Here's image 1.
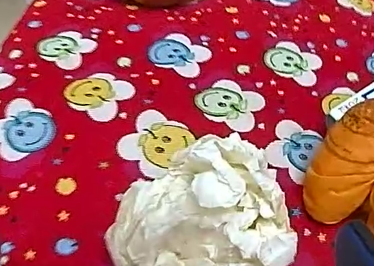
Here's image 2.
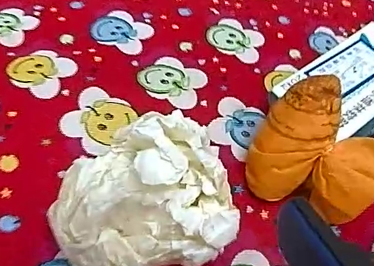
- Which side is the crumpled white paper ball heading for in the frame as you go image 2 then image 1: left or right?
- Right
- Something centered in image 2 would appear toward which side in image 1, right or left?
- Right
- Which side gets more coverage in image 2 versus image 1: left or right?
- Right
